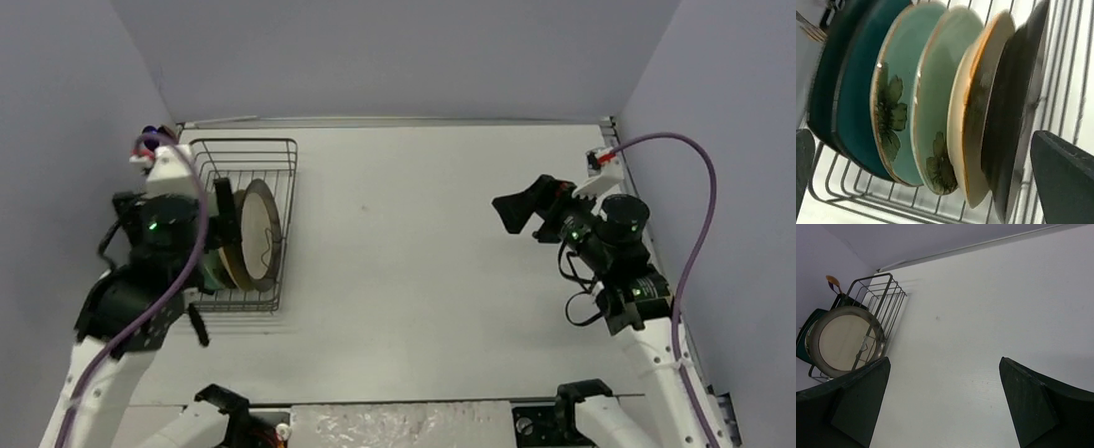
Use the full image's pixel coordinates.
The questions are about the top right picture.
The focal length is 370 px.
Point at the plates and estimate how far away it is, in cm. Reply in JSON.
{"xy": [920, 98], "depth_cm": 30.7}
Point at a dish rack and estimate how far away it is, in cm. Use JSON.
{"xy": [1067, 51], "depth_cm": 51.1}
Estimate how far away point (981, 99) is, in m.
0.289
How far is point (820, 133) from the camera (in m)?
0.319
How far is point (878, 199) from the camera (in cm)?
46.8
